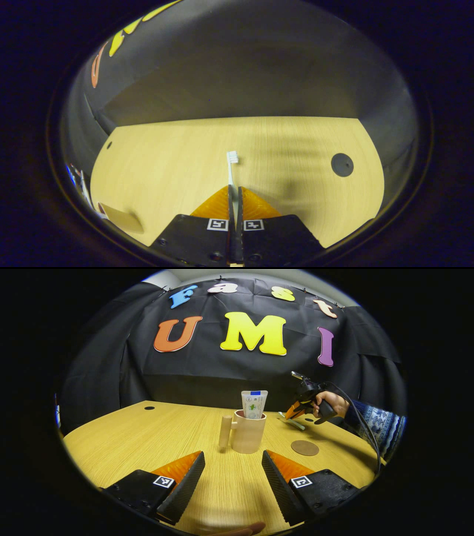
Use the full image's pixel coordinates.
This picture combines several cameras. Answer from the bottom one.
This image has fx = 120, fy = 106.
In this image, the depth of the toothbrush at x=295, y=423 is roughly 42.7 cm.
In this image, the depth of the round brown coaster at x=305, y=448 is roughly 26.4 cm.
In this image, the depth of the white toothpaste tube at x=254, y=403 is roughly 20.8 cm.
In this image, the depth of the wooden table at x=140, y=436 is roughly 21.0 cm.
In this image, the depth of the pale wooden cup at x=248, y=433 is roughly 22.7 cm.
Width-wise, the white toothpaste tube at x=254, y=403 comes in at 4.0 cm.
